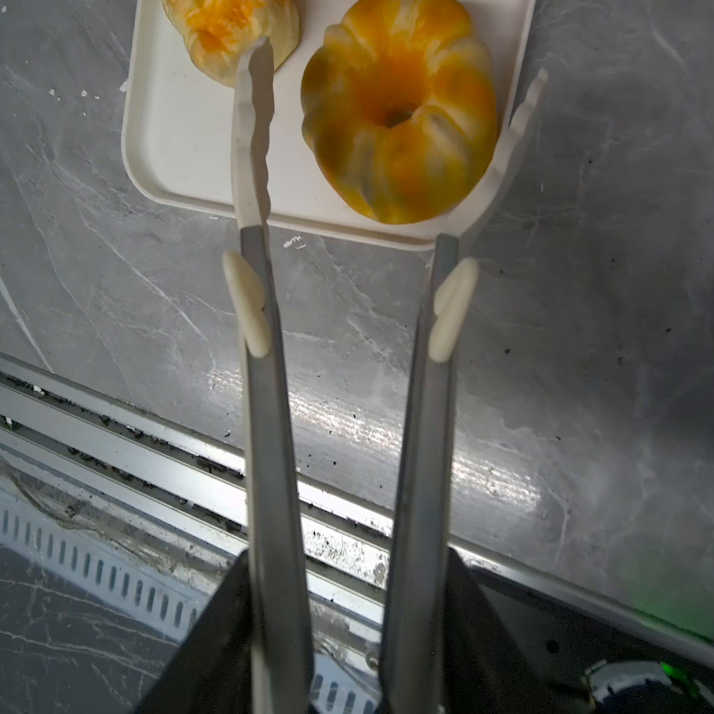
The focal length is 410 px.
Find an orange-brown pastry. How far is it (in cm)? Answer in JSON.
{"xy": [398, 90], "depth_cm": 19.0}
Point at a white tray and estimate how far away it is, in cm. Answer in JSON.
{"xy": [176, 129], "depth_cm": 25.6}
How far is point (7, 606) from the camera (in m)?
0.307
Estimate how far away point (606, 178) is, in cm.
20.0
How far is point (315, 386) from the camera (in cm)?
24.4
